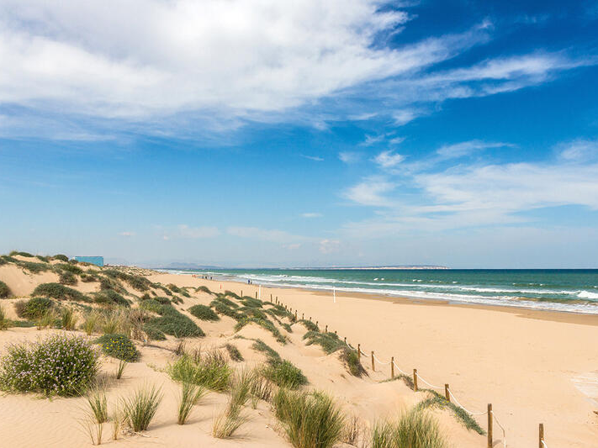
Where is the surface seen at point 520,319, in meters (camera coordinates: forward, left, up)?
(28.23, -16.76, -7.34)

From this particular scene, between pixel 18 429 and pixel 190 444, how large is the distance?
7.56ft

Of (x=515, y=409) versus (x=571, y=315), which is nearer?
(x=515, y=409)

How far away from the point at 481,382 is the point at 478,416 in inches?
151

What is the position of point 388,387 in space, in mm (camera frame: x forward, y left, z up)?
(11170, -2690, -4960)

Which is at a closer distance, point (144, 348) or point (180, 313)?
point (144, 348)

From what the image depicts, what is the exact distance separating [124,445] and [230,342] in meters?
7.89

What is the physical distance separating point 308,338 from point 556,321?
70.3 ft

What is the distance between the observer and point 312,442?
212 inches

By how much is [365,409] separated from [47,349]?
712 centimetres

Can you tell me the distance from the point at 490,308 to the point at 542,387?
24.4m

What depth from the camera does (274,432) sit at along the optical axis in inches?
232

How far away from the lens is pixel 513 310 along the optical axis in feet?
112

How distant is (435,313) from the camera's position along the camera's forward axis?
31.2 m

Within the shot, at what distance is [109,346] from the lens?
8454mm

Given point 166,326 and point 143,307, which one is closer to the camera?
point 166,326

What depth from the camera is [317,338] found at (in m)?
16.6

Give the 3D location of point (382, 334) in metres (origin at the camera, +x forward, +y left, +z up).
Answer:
(22.61, -5.08, -6.79)

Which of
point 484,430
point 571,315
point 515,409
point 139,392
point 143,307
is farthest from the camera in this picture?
point 571,315

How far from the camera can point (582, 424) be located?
10.5m

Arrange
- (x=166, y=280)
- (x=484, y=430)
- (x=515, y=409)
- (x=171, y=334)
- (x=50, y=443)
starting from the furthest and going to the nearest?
(x=166, y=280)
(x=171, y=334)
(x=515, y=409)
(x=484, y=430)
(x=50, y=443)

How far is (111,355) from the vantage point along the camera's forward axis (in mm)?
8207

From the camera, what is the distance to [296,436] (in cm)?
549
